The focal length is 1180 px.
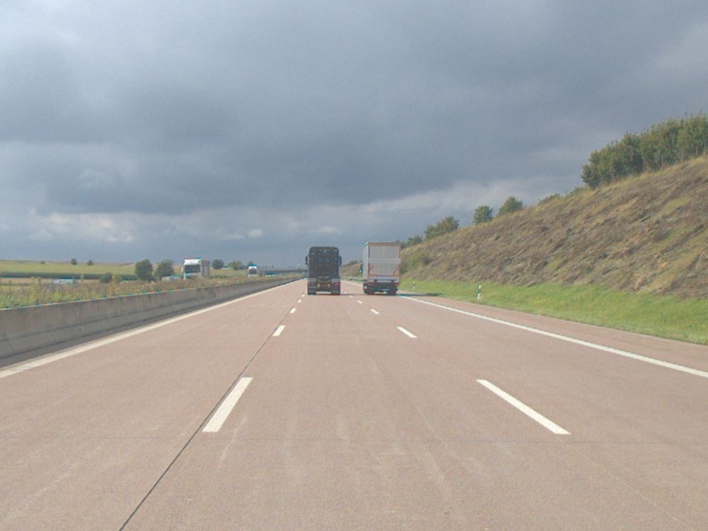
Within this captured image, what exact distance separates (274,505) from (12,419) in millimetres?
5452

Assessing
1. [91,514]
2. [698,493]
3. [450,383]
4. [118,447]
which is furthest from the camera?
[450,383]

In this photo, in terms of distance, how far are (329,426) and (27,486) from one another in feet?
13.3

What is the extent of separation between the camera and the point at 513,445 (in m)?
10.7

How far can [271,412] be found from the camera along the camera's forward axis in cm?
1306

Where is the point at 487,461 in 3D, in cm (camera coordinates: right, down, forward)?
(110, 154, 975)

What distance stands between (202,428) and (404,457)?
99.7 inches

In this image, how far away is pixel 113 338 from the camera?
27229 millimetres

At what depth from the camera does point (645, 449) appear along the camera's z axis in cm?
1046

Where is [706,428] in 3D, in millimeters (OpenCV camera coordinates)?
(3601, 1595, 12076)

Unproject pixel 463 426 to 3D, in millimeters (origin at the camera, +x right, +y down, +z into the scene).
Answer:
(1119, 1570, 12102)

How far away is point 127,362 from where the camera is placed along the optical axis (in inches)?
794

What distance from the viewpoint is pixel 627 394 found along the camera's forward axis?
51.0ft

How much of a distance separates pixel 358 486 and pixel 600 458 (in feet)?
8.17

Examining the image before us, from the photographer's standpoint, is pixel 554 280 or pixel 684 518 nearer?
pixel 684 518

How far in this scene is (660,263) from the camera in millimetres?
55142

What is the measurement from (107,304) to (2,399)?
60.7 feet

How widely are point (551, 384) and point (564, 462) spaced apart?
282 inches

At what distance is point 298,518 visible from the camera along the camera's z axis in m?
7.45

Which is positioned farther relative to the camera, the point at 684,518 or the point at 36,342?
the point at 36,342

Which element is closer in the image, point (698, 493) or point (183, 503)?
point (183, 503)

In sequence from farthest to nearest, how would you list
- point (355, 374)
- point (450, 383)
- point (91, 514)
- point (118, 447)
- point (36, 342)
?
point (36, 342)
point (355, 374)
point (450, 383)
point (118, 447)
point (91, 514)

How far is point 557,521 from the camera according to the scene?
754cm
